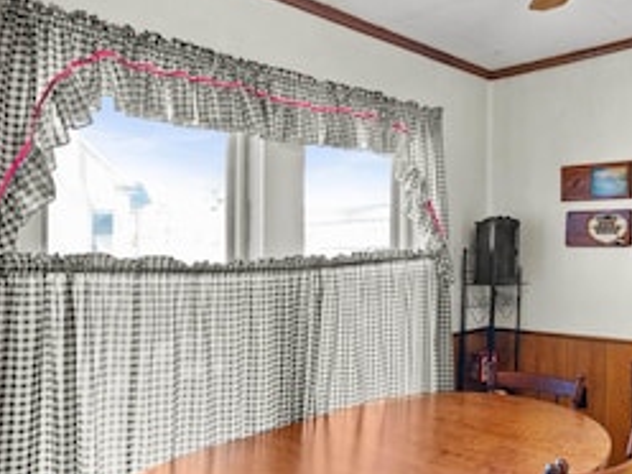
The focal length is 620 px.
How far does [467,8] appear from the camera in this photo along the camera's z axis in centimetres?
269

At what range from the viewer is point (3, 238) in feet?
6.32

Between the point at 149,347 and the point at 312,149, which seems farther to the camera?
the point at 312,149

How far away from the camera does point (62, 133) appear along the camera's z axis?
6.65 ft

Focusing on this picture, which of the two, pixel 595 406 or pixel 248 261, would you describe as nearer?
pixel 248 261

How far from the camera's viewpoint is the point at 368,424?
237cm

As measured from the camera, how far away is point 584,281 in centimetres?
313

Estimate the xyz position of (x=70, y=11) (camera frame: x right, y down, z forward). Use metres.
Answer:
(-0.72, -0.70, 2.10)

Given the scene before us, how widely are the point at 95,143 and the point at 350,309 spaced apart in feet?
3.88

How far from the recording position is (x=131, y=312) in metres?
2.12

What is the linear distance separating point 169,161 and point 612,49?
7.38ft

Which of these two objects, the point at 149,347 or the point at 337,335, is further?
the point at 337,335

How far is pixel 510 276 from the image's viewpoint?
328 cm

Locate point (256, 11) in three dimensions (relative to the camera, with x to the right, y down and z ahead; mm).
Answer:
(-204, -899, 2561)

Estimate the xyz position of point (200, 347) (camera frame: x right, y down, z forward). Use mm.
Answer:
(-365, 381, 2261)

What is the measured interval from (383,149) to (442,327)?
38.5 inches

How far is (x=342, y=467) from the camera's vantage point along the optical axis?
6.25ft

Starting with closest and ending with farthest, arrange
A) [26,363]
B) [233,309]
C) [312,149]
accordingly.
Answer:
[26,363] < [233,309] < [312,149]

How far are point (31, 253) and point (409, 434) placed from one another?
52.6 inches

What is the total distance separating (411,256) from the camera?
121 inches

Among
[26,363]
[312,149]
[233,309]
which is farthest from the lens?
[312,149]

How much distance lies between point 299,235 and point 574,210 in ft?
5.09

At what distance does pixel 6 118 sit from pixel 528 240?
8.39ft
